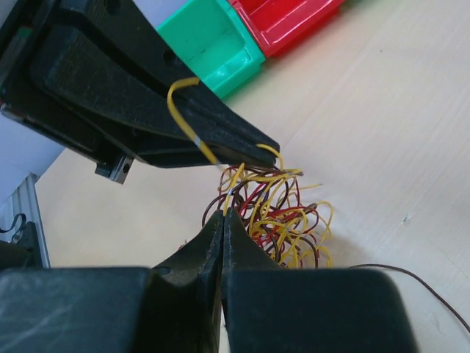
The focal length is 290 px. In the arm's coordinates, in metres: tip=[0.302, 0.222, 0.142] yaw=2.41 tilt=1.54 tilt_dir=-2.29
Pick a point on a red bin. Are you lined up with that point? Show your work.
Red bin: at (277, 23)
Spot straight below the gripper: (306, 281)
Gap right in the picture ≈ 0.034 m (measured parallel to the ground, though from here the point appears left of the landing spot)
Gap up in the picture ≈ 0.284 m
Picture right, in the arm's axes = (cos(yaw), sin(yaw)) = (cos(2.41), sin(2.41)) = (-0.744, 0.668)
Picture up, in the arm's axes = (-sin(yaw), cos(yaw)) = (-0.668, -0.744)
Move = gap right × picture right + gap up × picture up = 0.034 × (-0.744, 0.668) + 0.284 × (-0.668, -0.744) = (-0.215, -0.189) m
Goal = tip + move = (0.302, 0.222) + (-0.215, -0.189) = (0.087, 0.033) m
Length of the move = √((-0.215)² + (-0.189)²) = 0.286 m
Lined up (within 0.02 m)? 0.286 ≥ 0.02, so no
